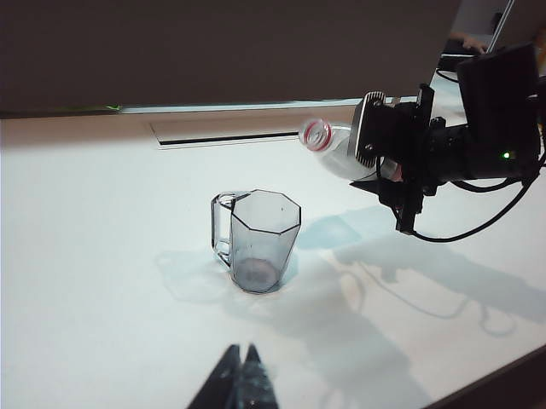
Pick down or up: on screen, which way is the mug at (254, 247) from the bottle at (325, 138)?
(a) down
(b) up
a
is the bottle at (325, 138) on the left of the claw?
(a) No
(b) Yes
a
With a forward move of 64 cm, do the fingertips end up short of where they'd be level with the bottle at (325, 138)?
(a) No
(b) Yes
a
